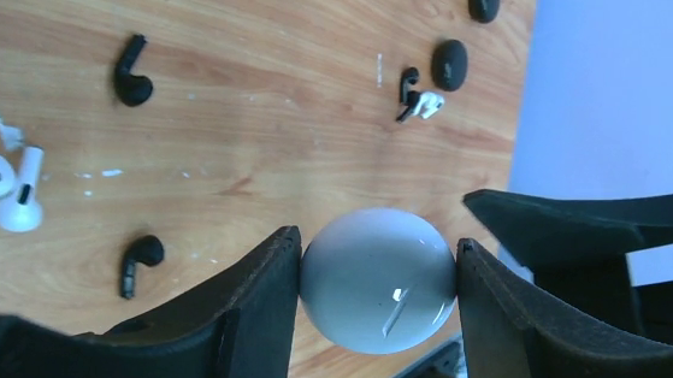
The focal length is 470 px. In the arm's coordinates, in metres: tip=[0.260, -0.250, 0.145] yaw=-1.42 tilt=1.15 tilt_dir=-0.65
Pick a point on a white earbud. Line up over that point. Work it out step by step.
White earbud: pixel (1, 176)
Going straight down, the gripper lands at: (377, 245)
Gap right in the image ≈ -0.053 m
Gap up in the image ≈ 0.015 m
Image right, in the arm's axes = (cos(yaw), sin(yaw)) = (cos(-1.42), sin(-1.42)) = (0.150, -0.989)
Image up, in the arm's axes = (-sin(yaw), cos(yaw)) = (0.989, 0.150)
Move = gap right × image right + gap up × image up = -0.053 × (0.150, -0.989) + 0.015 × (0.989, 0.150) = (0.007, 0.055) m
Goal = tip + move = (0.260, -0.250) + (0.007, 0.055) = (0.267, -0.195) m
Distance to move = √(0.007² + 0.055²) = 0.055 m
Lined up already (within 0.02 m)? 0.055 ≥ 0.02, so no
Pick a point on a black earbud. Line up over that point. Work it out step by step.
Black earbud: pixel (133, 89)
Going straight down, the gripper lands at: (377, 245)
Gap right in the image ≈ -0.006 m
Gap up in the image ≈ 0.048 m
Image right, in the arm's axes = (cos(yaw), sin(yaw)) = (cos(-1.42), sin(-1.42)) = (0.150, -0.989)
Image up, in the arm's axes = (-sin(yaw), cos(yaw)) = (0.989, 0.150)
Move = gap right × image right + gap up × image up = -0.006 × (0.150, -0.989) + 0.048 × (0.989, 0.150) = (0.047, 0.013) m
Goal = tip + move = (0.260, -0.250) + (0.047, 0.013) = (0.307, -0.237) m
Distance to move = √(0.047² + 0.013²) = 0.049 m
Lined up already (within 0.02 m)? 0.049 ≥ 0.02, so no
